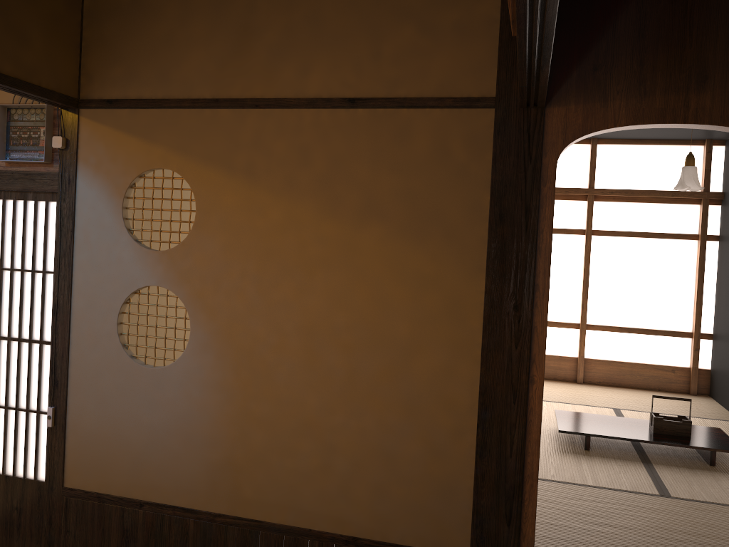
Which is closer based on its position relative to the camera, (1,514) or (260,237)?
(260,237)

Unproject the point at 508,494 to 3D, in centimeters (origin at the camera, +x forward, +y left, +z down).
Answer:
(278, -63, 105)

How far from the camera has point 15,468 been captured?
11.3 feet

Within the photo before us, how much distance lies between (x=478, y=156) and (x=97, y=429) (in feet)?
7.83

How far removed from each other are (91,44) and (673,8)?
2.79m

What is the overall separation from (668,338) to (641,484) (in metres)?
7.34

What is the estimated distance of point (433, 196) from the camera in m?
2.86

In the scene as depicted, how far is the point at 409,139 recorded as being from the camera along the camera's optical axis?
9.45 ft

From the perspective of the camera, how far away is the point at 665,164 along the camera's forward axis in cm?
1053

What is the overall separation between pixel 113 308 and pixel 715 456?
3935 mm

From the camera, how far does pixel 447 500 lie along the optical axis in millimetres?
2852

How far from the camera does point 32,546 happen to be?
3428 mm

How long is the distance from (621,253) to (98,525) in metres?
9.37

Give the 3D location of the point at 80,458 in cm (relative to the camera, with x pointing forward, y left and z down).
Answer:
(333, 150, 107)

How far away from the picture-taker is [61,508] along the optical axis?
3.35 m

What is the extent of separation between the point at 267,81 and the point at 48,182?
4.35ft

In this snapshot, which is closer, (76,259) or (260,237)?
(260,237)

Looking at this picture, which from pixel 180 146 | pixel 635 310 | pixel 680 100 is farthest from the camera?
pixel 635 310

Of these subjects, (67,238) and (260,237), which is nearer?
(260,237)

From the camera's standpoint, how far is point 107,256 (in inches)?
129

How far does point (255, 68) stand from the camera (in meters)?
3.06

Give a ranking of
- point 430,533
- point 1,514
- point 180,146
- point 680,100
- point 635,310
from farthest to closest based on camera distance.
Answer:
1. point 635,310
2. point 1,514
3. point 180,146
4. point 430,533
5. point 680,100

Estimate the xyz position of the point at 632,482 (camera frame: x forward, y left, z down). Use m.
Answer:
(3.85, -1.64, 1.39)
